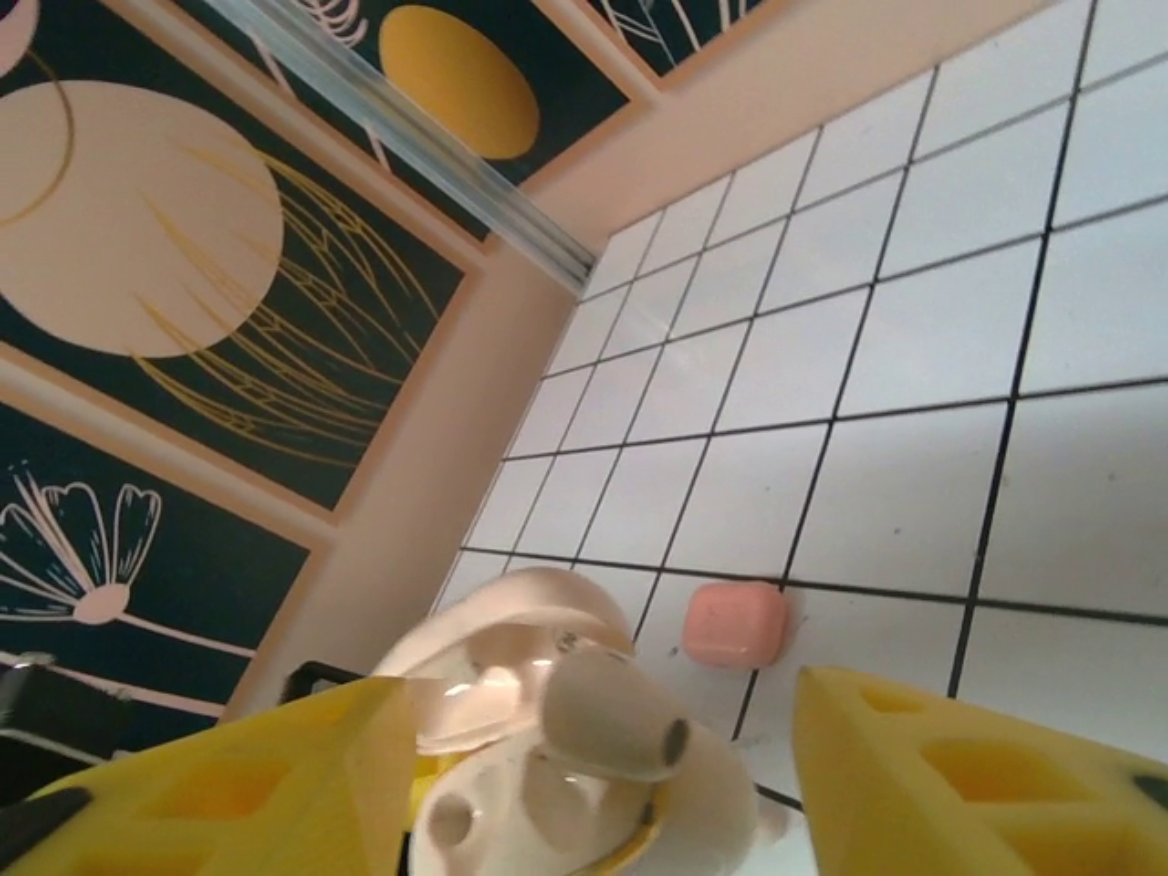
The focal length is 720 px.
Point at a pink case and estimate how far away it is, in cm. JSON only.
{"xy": [736, 619], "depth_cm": 36.6}
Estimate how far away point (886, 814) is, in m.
0.066
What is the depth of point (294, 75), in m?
0.740
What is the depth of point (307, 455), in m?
0.717
